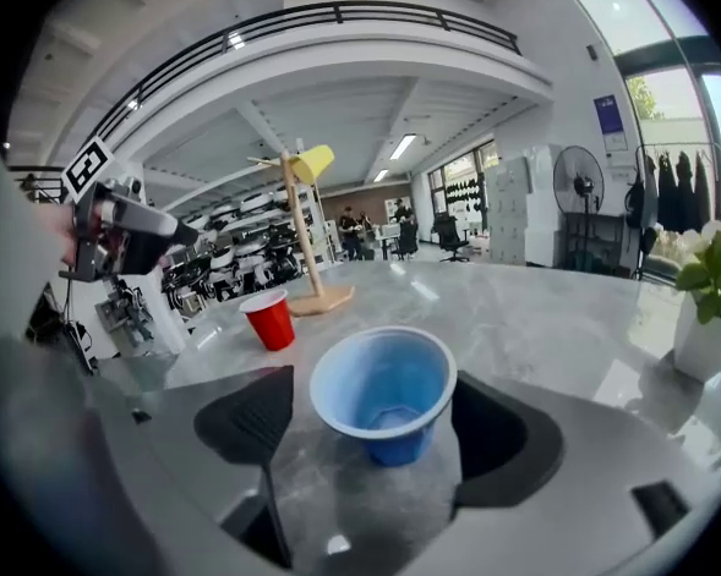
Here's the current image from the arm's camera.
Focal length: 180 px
**Identify whichever of the spot at pixel 356,182 and the spot at pixel 457,187 lies farther from the camera.
A: the spot at pixel 457,187
B: the spot at pixel 356,182**
B: the spot at pixel 356,182

**The spot at pixel 325,155 — depth?
A: 4.7 inches
B: 13.3 inches
C: 22.5 inches
D: 7.9 inches**
B: 13.3 inches

**which one closer to camera, the spot at pixel 373,323 or the spot at pixel 376,274?
A: the spot at pixel 376,274
B: the spot at pixel 373,323**
B: the spot at pixel 373,323

**Looking at this photo, what's the depth of the spot at pixel 344,141?
A: 117.4 inches
B: 221.4 inches
C: 62.3 inches
D: 33.1 inches**
A: 117.4 inches

**how far the spot at pixel 325,155 from the spot at pixel 356,182
A: 871.3 inches
B: 543.5 inches
C: 211.5 inches
D: 339.0 inches**
C: 211.5 inches

**Compute the norm of the vector from the spot at pixel 344,141 to the spot at pixel 277,357.
A: 281.2 inches
B: 158.4 inches**
B: 158.4 inches

**Let me check the distance from the spot at pixel 376,274 to the spot at pixel 457,187.
A: 424.0 inches
B: 207.2 inches
C: 867.7 inches
D: 1775.6 inches**
B: 207.2 inches

**Report the depth value at the spot at pixel 277,357.
A: 45.0 inches
B: 9.9 inches
C: 27.2 inches
D: 16.4 inches**
B: 9.9 inches

